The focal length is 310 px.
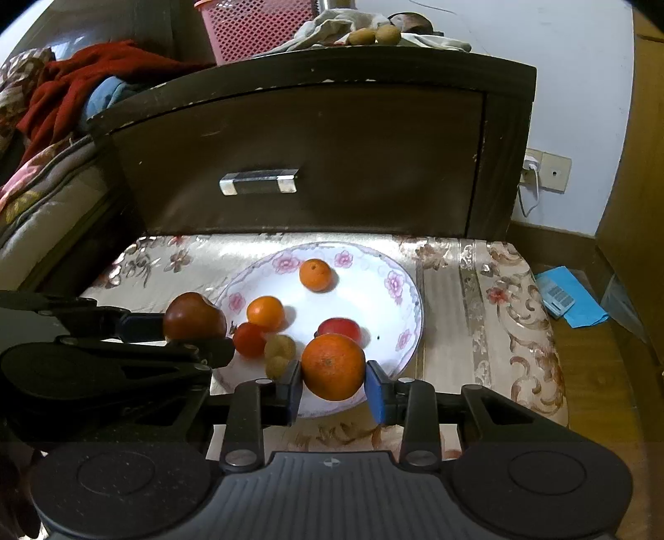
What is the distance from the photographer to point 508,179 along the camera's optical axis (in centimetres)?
25.5

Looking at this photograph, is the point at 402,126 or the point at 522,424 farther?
the point at 402,126

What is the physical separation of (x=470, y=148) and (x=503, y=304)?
15.1 cm

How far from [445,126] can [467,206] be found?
8.8 cm

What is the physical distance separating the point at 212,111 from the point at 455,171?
0.848ft

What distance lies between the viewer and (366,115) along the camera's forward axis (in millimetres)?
248

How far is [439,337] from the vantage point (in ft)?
0.818

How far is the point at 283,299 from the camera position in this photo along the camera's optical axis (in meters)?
0.293

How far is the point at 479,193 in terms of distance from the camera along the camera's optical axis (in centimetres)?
27.5

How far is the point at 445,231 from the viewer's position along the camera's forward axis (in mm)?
316

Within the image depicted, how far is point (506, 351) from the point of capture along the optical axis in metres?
0.228

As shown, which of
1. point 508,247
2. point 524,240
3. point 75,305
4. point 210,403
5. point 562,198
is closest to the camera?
point 210,403

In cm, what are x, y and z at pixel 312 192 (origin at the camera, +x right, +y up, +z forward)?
(-2.3, 10.8, 31.9)

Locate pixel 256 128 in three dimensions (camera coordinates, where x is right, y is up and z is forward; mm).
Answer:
(-79, 168, 275)

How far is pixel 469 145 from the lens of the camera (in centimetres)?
24.4

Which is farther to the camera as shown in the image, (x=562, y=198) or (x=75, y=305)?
(x=562, y=198)

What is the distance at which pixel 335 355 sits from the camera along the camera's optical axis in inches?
5.13

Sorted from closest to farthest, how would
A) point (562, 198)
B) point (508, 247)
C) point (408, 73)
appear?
point (408, 73) < point (508, 247) < point (562, 198)

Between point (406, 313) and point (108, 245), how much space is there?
0.452 meters

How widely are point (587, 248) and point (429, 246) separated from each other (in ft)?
2.240

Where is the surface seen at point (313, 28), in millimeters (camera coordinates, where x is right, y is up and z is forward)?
(-24, 305, 257)

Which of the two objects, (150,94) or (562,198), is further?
(562,198)

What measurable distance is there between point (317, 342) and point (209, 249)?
0.290 meters
